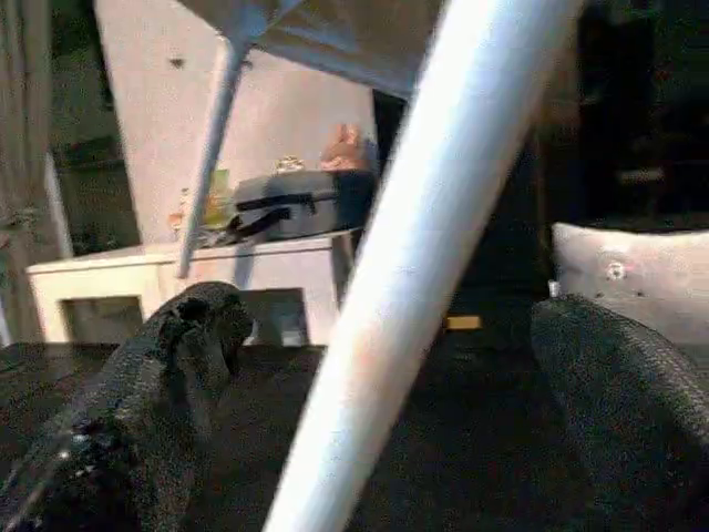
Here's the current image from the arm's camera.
point <55, 473> distance to camera	2.2 inches
range point <36, 505> to point <90, 515>	0.3 inches
camera-to-point <36, 505> distance	2.1 inches
point <90, 515> depth estimate	2.3 inches
